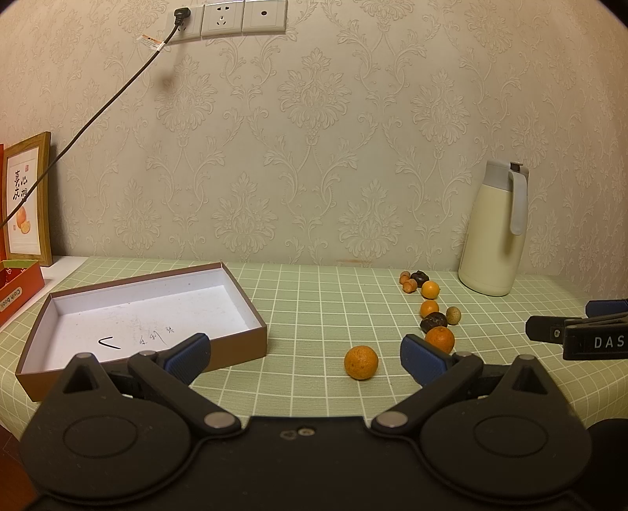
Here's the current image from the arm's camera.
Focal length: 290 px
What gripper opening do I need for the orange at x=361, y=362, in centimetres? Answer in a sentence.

The estimated width of the orange at x=361, y=362 is 3.9 centimetres.

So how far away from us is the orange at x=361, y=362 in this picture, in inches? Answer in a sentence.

The camera sees the orange at x=361, y=362 at a depth of 12.1 inches.

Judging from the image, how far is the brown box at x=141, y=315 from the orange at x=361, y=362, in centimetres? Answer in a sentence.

The distance from the brown box at x=141, y=315 to the orange at x=361, y=362 is 33.4 centimetres.

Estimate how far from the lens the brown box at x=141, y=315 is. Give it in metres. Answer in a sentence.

The brown box at x=141, y=315 is at a depth of 0.402 metres.

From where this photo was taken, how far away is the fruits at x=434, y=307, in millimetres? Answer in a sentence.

The camera is separated from the fruits at x=434, y=307 by 429 millimetres.

